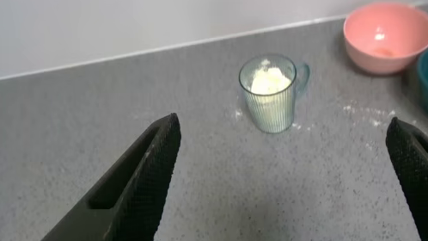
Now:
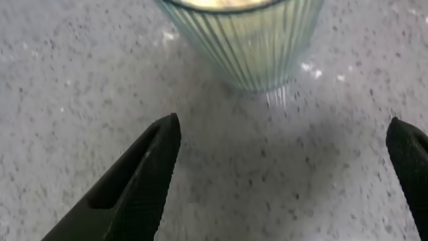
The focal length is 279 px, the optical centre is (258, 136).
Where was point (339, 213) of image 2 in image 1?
[307, 180]
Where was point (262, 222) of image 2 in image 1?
[273, 183]
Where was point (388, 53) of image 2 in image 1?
[329, 120]
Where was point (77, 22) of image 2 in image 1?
[200, 108]
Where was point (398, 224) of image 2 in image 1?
[332, 184]
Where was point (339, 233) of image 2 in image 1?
[306, 187]
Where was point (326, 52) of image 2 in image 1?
[303, 120]
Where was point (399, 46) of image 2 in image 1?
[333, 117]
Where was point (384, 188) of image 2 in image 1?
[326, 170]
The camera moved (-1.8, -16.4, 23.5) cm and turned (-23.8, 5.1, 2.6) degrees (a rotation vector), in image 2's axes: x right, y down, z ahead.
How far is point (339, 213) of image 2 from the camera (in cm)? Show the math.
Match in image 1: (307, 180)
Lens distortion: small
Without the rotation = (307, 180) rotated by (23.8, -5.1, -2.6) degrees = (281, 60)
Parallax in y = 60 − 213 = -153 px
Pixels from centre = 60 − 136 = -76 px
Depth = (focal length × move down − pixels from centre × move ahead) ÷ parallax = (279 × (-16.4) − (-76) × 23.5) ÷ (-153) = (-4575.6 − (-1786)) ÷ (-153) = -2789.6 ÷ (-153) = 18.2 cm
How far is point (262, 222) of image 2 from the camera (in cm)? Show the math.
Match in image 1: (273, 183)
Lens distortion: small
Without the rotation = (273, 183) rotated by (23.8, -5.1, -2.6) degrees = (247, 65)
Parallax in y = 65 − 222 = -157 px
Pixels from centre = 65 − 136 = -71 px
Depth = (focal length × move down − pixels from centre × move ahead) ÷ parallax = (279 × (-16.4) − (-71) × 23.5) ÷ (-157) = (-4575.6 − (-1668.5)) ÷ (-157) = -2907.1 ÷ (-157) = 18.5 cm
